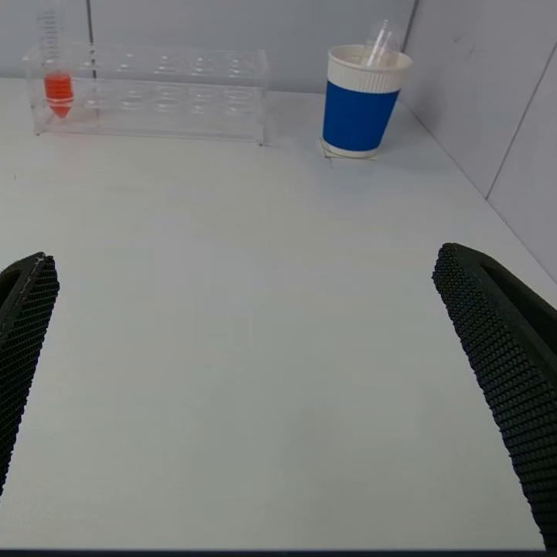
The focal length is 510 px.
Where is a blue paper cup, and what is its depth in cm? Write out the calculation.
Position in the image: (363, 87)
Opposite edges: (362, 157), (369, 68)
Size in pixels = sqrt((369 - 362)^2 + (157 - 68)^2) = 89 px
Actual size: about 8.7 cm
Distance from the camera = focal length * actual size / size in pixels = 510 * 8.7 / 89 = 49.9 cm
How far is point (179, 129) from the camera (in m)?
0.53
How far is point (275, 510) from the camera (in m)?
0.22
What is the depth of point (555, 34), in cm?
37.2
